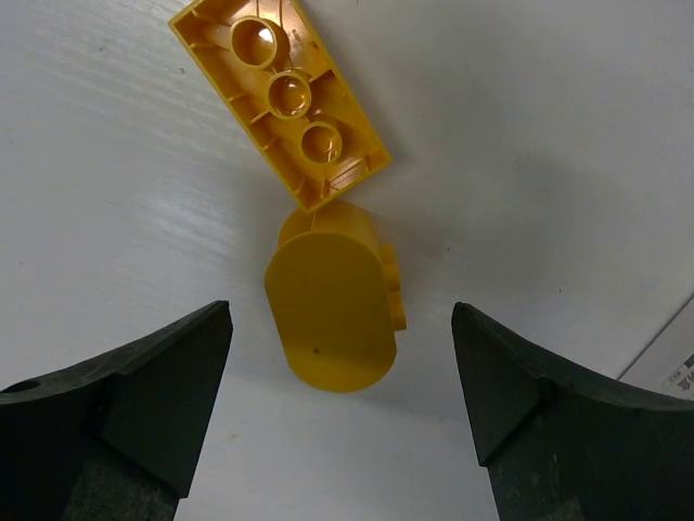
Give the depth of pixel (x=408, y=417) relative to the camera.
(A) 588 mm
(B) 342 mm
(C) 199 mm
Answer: C
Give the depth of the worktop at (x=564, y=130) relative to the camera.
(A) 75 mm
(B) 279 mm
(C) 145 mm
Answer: C
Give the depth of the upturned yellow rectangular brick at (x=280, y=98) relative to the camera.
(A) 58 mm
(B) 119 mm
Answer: B
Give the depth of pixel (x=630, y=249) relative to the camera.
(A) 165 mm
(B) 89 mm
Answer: A
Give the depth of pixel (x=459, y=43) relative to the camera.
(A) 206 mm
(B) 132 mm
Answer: B
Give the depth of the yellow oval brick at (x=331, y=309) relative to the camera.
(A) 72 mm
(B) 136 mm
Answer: B
